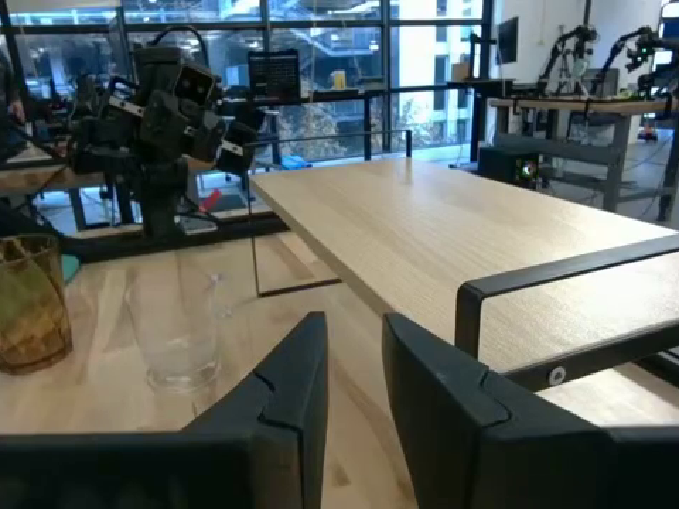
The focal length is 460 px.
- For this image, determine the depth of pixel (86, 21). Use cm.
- That's 349.2 cm.
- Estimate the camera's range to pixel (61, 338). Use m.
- It's 0.434 m away.
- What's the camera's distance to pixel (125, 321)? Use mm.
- Close to 505 mm.
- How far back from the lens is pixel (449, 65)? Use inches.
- Depth: 175.0 in.
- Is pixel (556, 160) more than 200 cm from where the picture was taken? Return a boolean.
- True
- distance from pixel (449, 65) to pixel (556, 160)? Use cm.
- Roughly 143.9 cm in a straight line.
